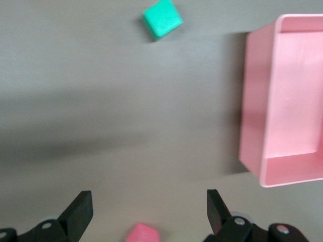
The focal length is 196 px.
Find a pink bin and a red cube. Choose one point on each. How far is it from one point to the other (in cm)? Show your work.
Pink bin: pixel (254, 110), depth ≈ 39.8 cm
Red cube: pixel (141, 234), depth ≈ 46.4 cm
Difference across the image ≈ 37.8 cm
Depth difference = 46.4 − 39.8 = 6.6 cm
Distance = √(difference across the image² + depth difference²) = √(37.8² + 6.6²) = 38.4 cm
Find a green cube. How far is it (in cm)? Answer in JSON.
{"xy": [161, 19], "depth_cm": 32.8}
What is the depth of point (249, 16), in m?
0.40
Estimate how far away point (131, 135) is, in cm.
42.5
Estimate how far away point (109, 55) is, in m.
0.38
